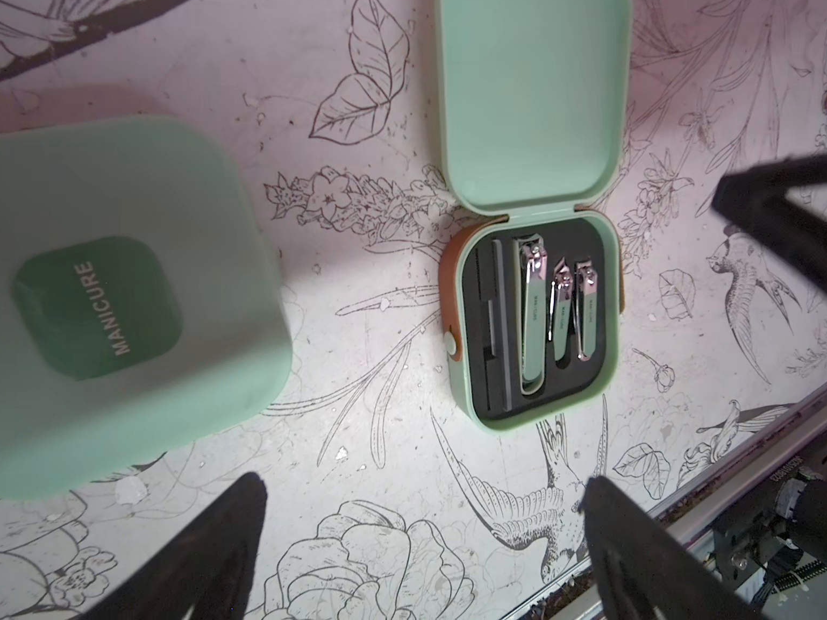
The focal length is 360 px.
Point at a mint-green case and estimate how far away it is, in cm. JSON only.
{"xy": [109, 343], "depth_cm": 12.2}
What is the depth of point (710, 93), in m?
0.248
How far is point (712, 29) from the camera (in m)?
0.241
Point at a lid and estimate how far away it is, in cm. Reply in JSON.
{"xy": [532, 34], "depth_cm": 19.2}
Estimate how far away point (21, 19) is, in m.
0.123
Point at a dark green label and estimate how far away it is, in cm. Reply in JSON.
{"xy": [91, 293], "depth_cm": 11.9}
